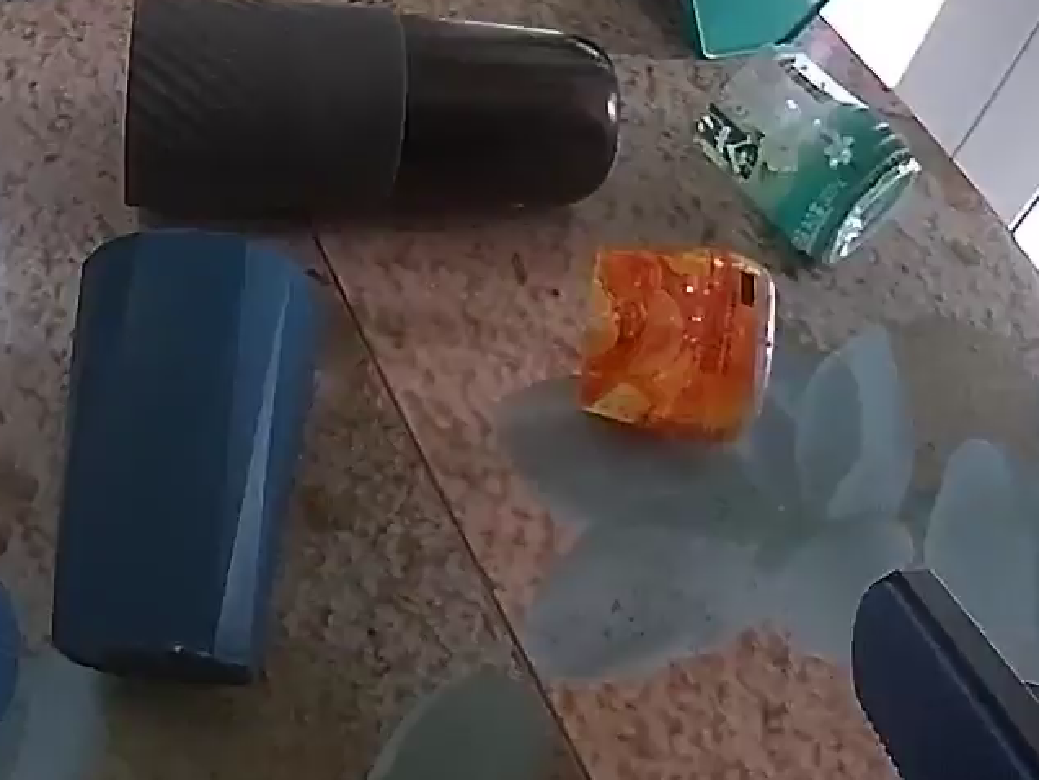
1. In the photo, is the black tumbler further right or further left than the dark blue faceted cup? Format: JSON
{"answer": "right"}
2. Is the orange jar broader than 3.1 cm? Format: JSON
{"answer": true}
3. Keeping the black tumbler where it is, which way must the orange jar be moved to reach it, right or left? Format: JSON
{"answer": "left"}
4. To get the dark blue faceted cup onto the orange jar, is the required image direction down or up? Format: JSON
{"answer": "up"}
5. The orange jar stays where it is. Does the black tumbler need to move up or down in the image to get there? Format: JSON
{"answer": "down"}
